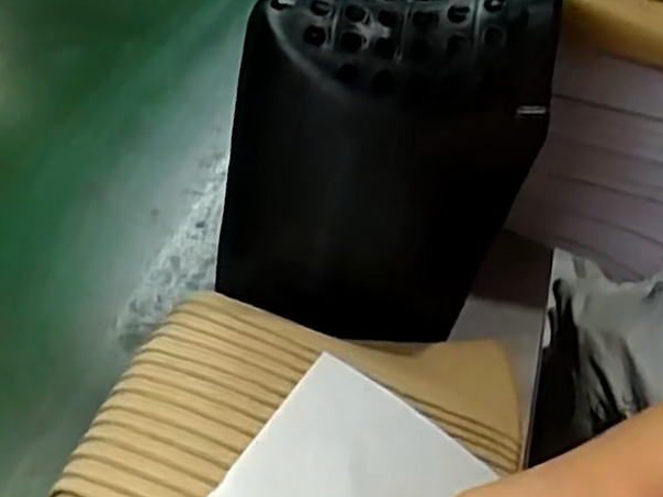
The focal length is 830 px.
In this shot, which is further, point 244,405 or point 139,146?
point 139,146

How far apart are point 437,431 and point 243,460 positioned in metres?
0.107

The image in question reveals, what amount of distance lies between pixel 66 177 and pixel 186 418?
0.399 meters

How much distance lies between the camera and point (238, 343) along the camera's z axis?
44.7 cm

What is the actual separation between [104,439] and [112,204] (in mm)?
343

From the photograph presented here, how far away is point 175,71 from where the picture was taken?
2.880ft

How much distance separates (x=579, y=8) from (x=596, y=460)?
331 mm

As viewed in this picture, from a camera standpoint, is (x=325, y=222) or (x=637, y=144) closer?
(x=325, y=222)

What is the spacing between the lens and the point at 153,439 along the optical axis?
40.3 cm

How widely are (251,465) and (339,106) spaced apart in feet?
0.591

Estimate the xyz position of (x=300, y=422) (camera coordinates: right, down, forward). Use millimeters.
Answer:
(-15, 86, 409)

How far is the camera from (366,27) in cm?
41.1

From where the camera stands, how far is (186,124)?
32.42 inches

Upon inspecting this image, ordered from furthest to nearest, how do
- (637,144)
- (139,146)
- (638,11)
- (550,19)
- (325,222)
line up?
(139,146)
(637,144)
(638,11)
(325,222)
(550,19)

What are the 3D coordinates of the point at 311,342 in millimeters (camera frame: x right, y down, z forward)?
(-11, 52, 452)

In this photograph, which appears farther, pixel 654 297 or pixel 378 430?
pixel 654 297

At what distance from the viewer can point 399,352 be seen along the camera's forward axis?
1.607 feet

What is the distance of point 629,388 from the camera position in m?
0.790

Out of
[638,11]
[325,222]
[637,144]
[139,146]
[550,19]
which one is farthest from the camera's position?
[139,146]

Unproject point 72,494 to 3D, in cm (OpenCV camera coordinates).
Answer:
(-12.1, 11.5, 39.0)

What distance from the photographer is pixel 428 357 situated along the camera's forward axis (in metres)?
0.496

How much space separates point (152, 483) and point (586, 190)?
0.428 m

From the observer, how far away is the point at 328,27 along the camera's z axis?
1.353ft
